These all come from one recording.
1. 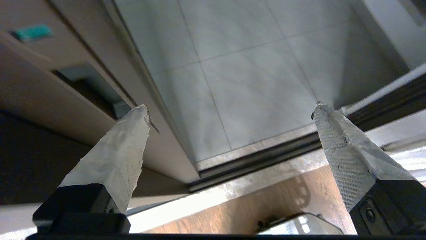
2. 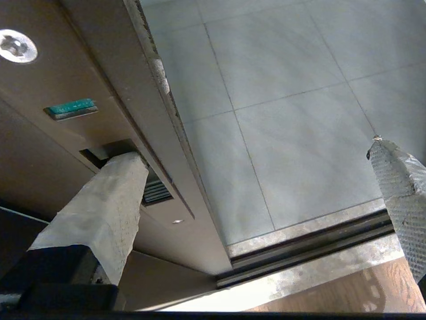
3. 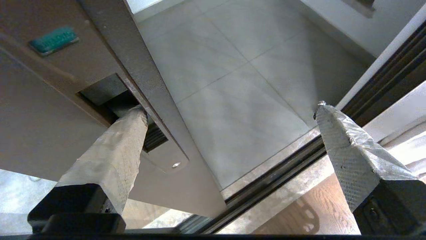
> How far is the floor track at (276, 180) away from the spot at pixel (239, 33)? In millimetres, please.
969 mm
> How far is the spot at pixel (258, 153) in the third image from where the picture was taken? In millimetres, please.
1201 mm
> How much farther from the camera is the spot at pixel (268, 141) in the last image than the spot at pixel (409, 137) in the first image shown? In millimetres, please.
310 mm
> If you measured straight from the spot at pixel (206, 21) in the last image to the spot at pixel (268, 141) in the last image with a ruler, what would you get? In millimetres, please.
935 mm
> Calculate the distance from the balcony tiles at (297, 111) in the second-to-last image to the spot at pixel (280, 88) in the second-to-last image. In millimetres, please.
137 mm
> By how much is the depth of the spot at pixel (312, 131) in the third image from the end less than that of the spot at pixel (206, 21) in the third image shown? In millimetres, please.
253 mm
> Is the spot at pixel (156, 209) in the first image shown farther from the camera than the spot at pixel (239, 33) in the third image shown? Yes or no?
no
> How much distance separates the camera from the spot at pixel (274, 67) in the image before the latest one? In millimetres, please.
1382 mm
